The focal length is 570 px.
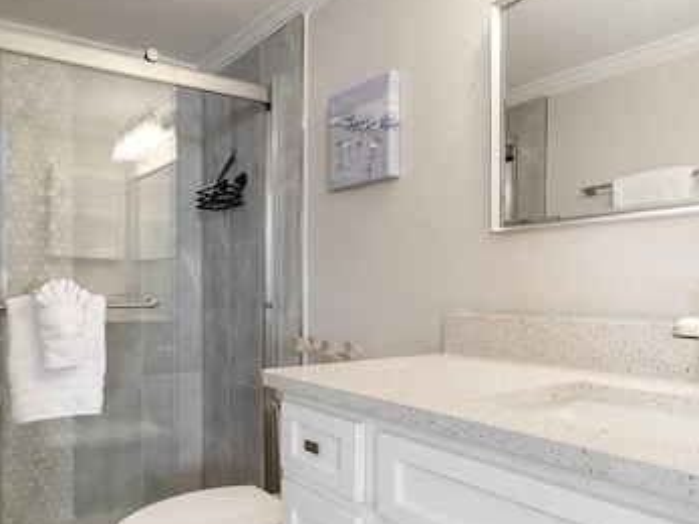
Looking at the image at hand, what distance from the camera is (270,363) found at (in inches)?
89.8

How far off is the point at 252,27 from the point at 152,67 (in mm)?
557

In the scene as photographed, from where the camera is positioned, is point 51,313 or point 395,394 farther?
point 51,313

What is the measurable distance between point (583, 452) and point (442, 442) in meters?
0.23

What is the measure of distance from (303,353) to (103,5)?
157 centimetres

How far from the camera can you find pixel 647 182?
3.99 feet

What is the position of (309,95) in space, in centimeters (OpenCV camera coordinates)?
(-16, -61, 216)

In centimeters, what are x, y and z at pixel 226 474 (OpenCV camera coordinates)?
(-55, 96, 246)

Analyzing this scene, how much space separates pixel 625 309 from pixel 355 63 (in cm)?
119

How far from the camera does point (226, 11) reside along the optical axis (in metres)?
2.32

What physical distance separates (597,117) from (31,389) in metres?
1.89

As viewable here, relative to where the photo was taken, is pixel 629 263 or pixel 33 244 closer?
pixel 629 263

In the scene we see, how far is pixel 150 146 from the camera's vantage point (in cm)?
248

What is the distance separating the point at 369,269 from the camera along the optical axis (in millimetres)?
1860

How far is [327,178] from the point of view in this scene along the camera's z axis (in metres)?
2.05

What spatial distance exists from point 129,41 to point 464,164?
1787mm

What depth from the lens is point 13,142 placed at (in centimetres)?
215

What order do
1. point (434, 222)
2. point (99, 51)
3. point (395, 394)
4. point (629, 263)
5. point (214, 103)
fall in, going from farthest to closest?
point (214, 103), point (99, 51), point (434, 222), point (629, 263), point (395, 394)

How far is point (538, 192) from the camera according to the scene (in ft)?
4.59

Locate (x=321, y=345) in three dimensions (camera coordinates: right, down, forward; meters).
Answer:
(-0.10, 0.29, 1.95)

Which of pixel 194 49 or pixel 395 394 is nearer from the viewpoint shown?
pixel 395 394

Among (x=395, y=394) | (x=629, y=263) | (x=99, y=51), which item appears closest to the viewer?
(x=395, y=394)

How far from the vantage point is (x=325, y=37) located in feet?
6.90
